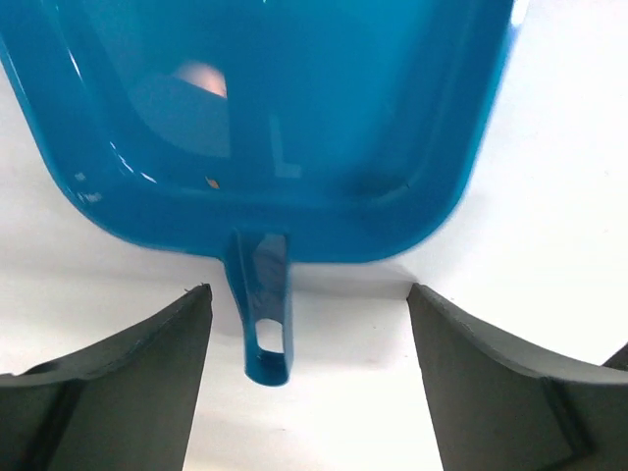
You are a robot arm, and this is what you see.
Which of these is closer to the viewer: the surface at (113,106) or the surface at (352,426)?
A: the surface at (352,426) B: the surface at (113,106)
B
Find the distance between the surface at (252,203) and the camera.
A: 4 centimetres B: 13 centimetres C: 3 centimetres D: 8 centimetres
B
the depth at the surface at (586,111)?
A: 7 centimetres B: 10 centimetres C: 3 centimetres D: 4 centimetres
B
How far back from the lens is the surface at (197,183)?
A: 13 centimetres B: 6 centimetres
A
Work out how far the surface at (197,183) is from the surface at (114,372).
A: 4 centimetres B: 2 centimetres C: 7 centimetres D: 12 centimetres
C
